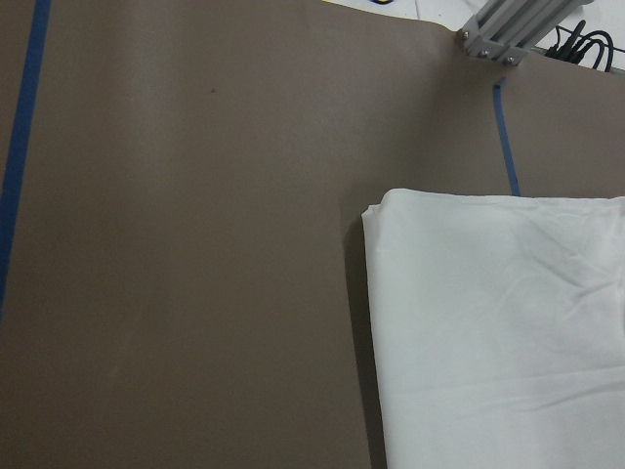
the spot at pixel <425, 47> / the spot at pixel <233, 213> distance (m):
0.263
spatial distance the spot at pixel <141, 394> to the spot at pixel <303, 305> (m):
0.114
range the spot at pixel <14, 307> to the spot at pixel <205, 296> (m):
0.106
